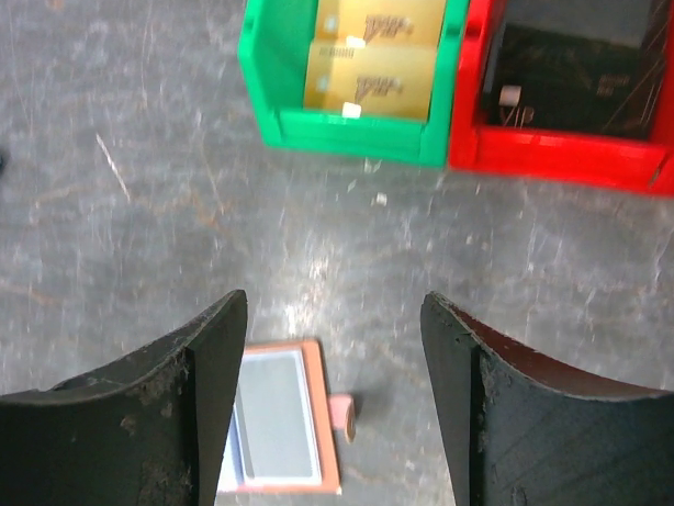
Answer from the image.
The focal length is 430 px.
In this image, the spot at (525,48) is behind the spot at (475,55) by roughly 5.3 centimeters.
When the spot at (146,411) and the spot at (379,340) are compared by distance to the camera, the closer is the spot at (146,411).
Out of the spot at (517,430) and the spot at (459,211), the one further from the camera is the spot at (459,211).
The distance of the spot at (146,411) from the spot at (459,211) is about 24.3 centimeters.
